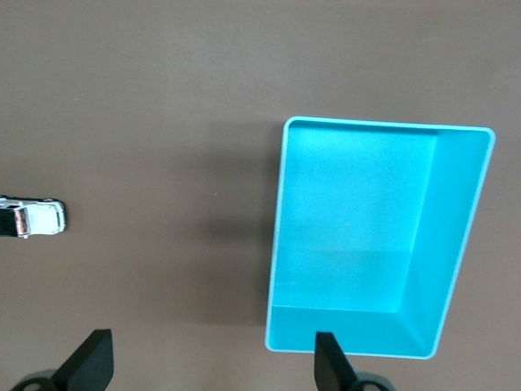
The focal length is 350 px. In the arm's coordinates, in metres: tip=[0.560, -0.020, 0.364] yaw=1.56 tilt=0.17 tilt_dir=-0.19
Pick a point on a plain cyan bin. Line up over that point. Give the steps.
Plain cyan bin: at (377, 196)
Going straight down, the gripper lands at: (237, 187)
Gap right in the image ≈ 0.210 m
Gap up in the image ≈ -0.015 m
Image right, in the arm's axes = (cos(yaw), sin(yaw)) = (cos(1.56), sin(1.56)) = (0.011, 1.000)
Image up, in the arm's axes = (-sin(yaw), cos(yaw)) = (-1.000, 0.011)
Move = gap right * image right + gap up * image up = 0.210 * (0.011, 1.000) + (-0.015) * (-1.000, 0.011) = (0.017, 0.210) m
New position = tip + move = (0.560, -0.020) + (0.017, 0.210) = (0.577, 0.190) m
Length of the move = sqrt(0.017^2 + 0.210^2) = 0.211 m
Lined up to begin with (within 0.02 m)? 0.211 >= 0.02, so no
